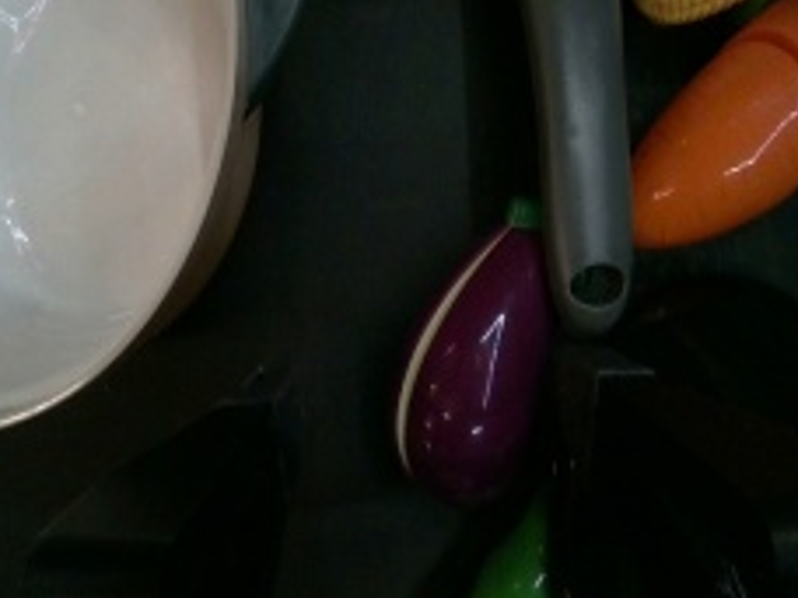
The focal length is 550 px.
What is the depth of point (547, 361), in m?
0.15
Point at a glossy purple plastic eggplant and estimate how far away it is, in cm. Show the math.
Position in the image: (474, 375)
Edge pixels: (418, 344), (540, 375)
Span in the image = sqrt((540 - 418)**2 + (375 - 344)**2) = 126 px
Actual span ~ 3.3 cm
Depth = focal length * actual span / span in the image = 550 * 3.3 / 126 = 14.4 cm
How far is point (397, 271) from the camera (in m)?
0.17
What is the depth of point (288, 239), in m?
0.17
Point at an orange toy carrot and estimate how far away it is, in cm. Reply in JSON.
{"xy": [771, 106], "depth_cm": 14.1}
